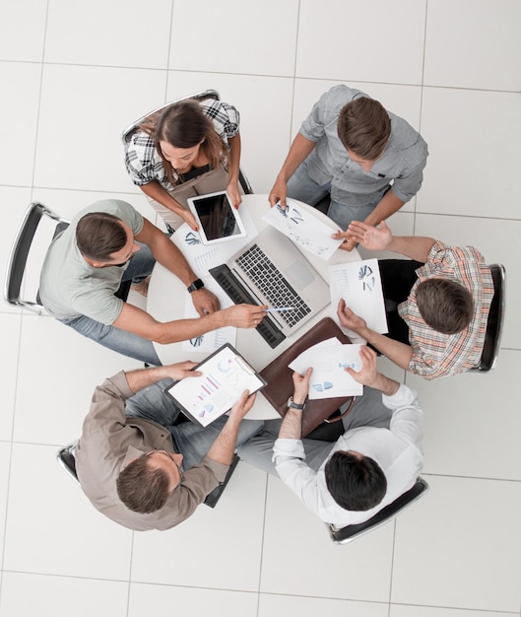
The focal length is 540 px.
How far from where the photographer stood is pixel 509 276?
2787 millimetres

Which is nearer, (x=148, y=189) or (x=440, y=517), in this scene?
(x=148, y=189)

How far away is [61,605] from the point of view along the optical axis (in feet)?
9.00

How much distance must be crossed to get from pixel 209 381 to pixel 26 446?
1.36 meters

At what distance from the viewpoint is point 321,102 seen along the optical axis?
2096 mm

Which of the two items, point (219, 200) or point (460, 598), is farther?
point (460, 598)

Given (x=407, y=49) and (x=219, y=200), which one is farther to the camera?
(x=407, y=49)

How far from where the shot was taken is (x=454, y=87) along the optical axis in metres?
2.85

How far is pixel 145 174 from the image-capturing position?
2.14m

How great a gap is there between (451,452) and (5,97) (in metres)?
3.01

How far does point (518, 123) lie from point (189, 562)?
2.83 m

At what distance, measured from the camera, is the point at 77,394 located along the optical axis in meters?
2.81

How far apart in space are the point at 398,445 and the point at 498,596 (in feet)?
4.40

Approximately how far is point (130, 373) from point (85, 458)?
362 mm

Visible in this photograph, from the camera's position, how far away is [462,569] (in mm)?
2703

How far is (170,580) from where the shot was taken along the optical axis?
8.98 ft

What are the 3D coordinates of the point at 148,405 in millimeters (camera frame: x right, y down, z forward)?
(-480, 415, 2311)

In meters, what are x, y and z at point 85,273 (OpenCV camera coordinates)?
(-0.66, -0.13, 2.04)

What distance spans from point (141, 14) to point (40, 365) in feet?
6.40

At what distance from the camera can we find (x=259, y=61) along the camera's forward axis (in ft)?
9.48

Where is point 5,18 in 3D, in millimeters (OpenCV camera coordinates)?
(-1381, -1571, 2926)
